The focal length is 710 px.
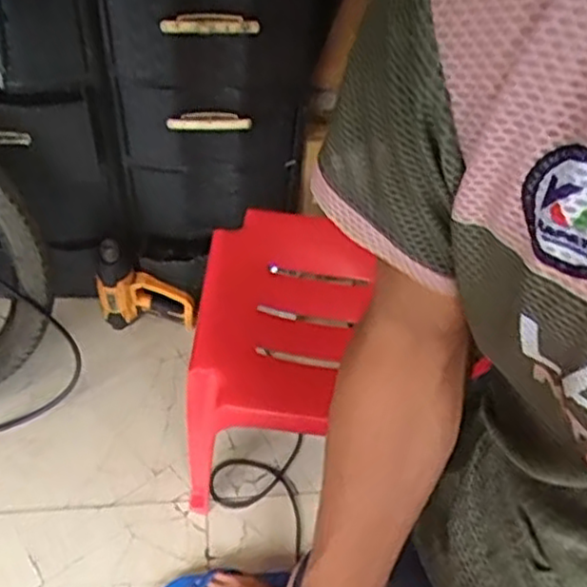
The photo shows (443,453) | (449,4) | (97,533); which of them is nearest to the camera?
(449,4)

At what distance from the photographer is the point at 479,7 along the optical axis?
0.239 meters

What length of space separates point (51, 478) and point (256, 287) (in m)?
0.550

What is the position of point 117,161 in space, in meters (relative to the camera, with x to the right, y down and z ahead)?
(-0.308, -0.231, 1.228)

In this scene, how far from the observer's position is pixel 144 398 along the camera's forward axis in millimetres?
1453

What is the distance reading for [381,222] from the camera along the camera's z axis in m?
0.366

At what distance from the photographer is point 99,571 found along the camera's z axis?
4.155 ft

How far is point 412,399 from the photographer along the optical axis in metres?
0.467

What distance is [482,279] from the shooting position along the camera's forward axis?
314 millimetres

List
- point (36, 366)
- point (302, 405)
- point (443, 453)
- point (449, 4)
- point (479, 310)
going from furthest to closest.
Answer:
1. point (36, 366)
2. point (302, 405)
3. point (443, 453)
4. point (479, 310)
5. point (449, 4)

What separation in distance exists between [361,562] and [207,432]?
0.608 metres

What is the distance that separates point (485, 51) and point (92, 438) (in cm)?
128.7

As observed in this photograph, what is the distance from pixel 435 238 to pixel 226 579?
3.396 feet

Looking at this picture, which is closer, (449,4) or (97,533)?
(449,4)

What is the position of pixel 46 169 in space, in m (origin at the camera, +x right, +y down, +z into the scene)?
(-0.410, -0.205, 1.159)

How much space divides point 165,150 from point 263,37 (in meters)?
0.290

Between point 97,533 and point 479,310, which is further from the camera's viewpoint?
point 97,533

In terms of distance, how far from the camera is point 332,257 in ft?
4.206

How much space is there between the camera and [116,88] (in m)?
1.071

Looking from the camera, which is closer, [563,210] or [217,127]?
[563,210]

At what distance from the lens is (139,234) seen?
4.494ft

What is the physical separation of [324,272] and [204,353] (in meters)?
0.326

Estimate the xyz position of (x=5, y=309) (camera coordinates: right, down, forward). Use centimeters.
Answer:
(-52.4, 3.0, 127.6)
